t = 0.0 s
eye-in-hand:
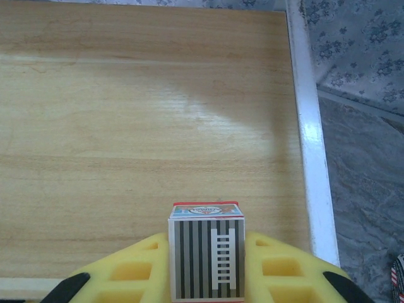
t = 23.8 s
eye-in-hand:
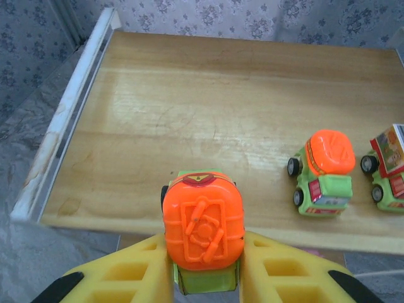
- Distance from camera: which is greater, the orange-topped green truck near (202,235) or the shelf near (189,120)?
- The shelf sits farther back.
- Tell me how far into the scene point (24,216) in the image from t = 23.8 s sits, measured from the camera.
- Estimated at 13.8 centimeters.
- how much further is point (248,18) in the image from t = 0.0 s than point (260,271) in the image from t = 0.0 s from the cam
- Just about 12.0 centimeters.
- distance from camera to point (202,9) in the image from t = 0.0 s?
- Roughly 18.7 centimeters from the viewpoint.
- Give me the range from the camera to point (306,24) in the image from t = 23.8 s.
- Looks like 48.9 centimeters.
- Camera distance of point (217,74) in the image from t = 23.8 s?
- It's about 22.7 centimeters away.
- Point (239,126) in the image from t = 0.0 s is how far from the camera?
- I'd say 15.6 centimeters.
